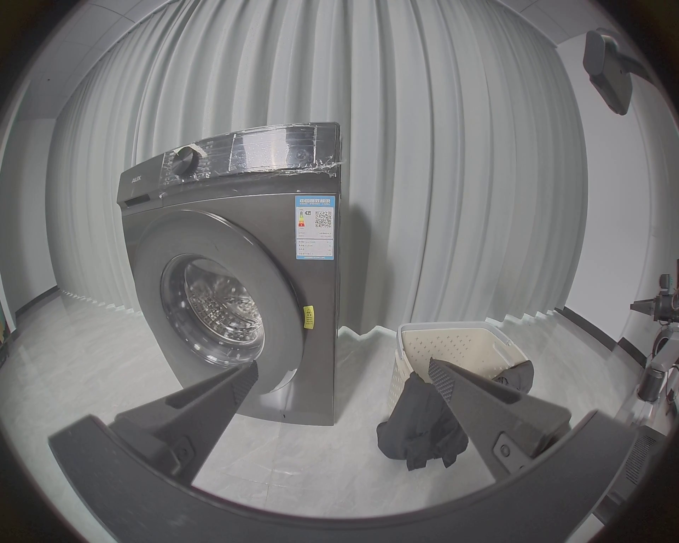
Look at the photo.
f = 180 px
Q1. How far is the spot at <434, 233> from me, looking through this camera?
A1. 34.4 in

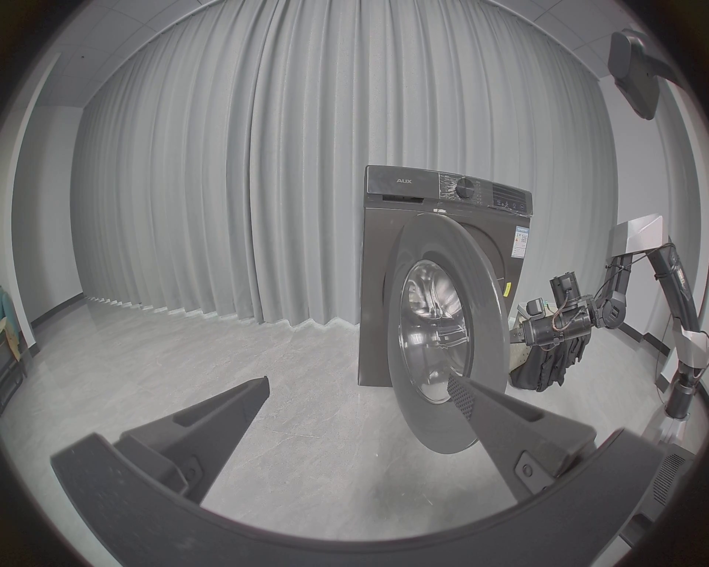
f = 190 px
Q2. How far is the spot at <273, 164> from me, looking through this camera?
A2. 36.6 in

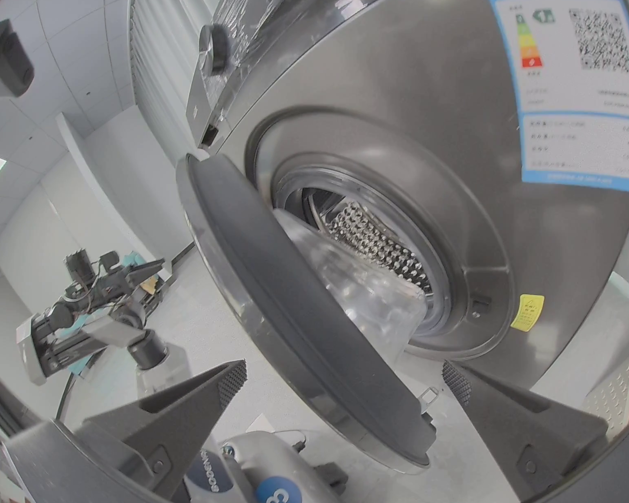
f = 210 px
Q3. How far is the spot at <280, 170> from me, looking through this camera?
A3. 10.3 in

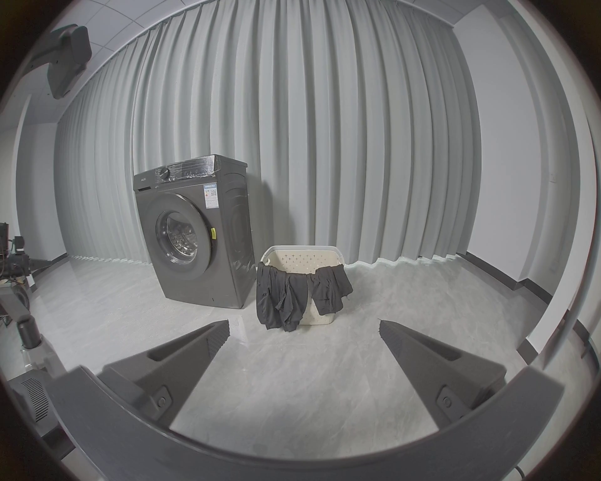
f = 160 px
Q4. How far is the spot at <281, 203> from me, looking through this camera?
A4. 47.6 in

